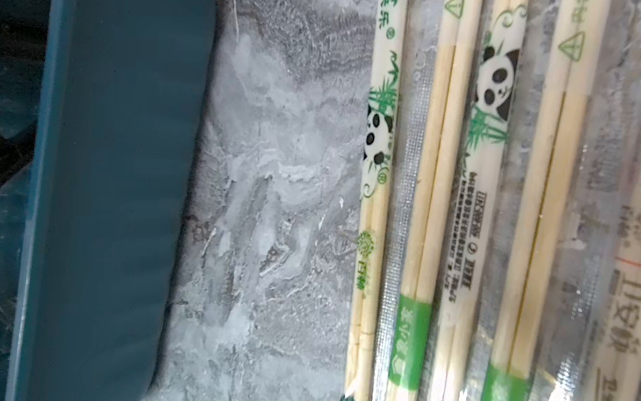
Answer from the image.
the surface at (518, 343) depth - 12.2 centimetres
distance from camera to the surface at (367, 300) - 15.5 centimetres
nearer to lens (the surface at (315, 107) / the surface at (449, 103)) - the surface at (449, 103)
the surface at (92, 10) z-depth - 16.1 centimetres
